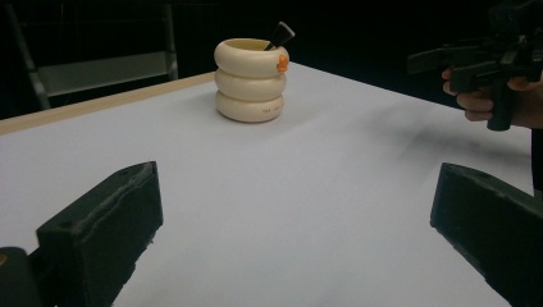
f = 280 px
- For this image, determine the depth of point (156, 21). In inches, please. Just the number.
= 65.6
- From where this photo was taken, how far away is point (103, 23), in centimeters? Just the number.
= 149.1
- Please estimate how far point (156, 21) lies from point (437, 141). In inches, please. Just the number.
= 69.0
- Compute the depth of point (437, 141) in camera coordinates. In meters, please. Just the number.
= 0.404
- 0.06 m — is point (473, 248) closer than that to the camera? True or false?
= False
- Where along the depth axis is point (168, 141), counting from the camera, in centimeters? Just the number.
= 33.9
